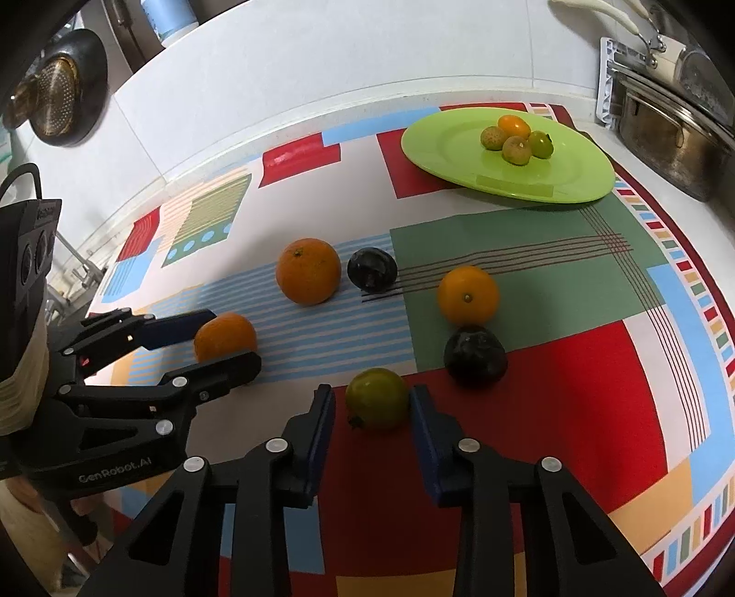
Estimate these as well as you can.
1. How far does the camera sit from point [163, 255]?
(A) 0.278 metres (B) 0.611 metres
(A)
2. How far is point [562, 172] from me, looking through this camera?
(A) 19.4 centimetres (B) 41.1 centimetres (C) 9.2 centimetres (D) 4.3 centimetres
(A)
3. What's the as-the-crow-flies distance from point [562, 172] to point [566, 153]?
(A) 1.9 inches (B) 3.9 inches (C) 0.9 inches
(A)
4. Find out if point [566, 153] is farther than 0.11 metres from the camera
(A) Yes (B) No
(A)
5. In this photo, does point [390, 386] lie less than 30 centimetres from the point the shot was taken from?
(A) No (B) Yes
(B)
